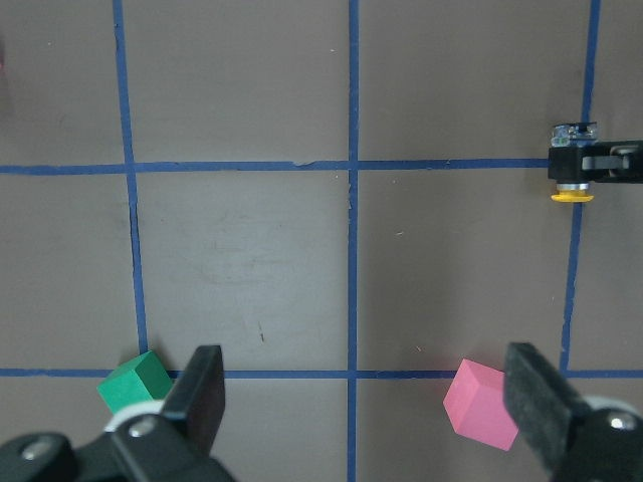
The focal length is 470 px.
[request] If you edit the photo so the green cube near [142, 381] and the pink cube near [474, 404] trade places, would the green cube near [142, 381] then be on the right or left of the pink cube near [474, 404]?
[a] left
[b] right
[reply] b
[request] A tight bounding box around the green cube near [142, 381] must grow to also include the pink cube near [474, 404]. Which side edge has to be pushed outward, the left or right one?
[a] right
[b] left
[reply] a
